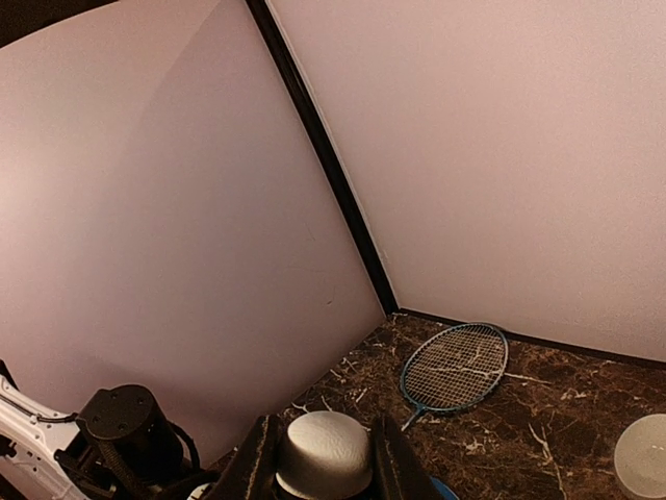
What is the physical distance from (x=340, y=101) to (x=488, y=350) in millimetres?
589

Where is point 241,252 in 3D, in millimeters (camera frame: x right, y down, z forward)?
(-167, 4, 721)

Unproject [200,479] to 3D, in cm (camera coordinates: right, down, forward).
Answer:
(-6.4, 11.8, 15.1)

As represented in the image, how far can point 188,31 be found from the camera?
61.4cm

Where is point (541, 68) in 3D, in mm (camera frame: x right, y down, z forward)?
(297, -248, 379)

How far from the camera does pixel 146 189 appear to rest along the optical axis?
602mm

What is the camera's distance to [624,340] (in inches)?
17.61

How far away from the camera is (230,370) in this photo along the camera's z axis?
71.3 cm

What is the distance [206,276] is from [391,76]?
516 mm

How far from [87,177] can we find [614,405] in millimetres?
949

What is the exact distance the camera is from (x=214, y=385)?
2.274ft

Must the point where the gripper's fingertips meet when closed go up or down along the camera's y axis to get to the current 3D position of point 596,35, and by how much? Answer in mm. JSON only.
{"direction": "up", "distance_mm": 318}

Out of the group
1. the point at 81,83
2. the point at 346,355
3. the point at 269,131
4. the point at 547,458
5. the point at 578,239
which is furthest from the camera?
the point at 346,355

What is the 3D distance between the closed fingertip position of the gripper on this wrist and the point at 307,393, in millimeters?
706

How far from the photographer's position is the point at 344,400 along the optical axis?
0.679m

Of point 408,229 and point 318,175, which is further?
point 318,175

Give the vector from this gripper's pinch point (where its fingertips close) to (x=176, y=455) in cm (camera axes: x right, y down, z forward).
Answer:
(-10.9, 9.9, 12.5)

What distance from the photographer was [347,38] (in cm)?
60.2

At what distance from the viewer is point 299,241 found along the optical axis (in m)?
0.800

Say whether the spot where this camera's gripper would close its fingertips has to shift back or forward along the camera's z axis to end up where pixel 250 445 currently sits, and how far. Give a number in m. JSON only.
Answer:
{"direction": "back", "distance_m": 0.018}

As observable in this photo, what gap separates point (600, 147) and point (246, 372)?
2.529ft

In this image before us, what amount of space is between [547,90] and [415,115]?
0.817 ft

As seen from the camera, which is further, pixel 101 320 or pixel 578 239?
pixel 101 320

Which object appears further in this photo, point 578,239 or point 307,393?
point 307,393

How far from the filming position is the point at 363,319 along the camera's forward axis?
92.0 centimetres

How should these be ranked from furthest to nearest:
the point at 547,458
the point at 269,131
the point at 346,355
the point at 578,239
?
the point at 346,355, the point at 269,131, the point at 578,239, the point at 547,458

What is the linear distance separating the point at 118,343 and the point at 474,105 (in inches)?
29.27
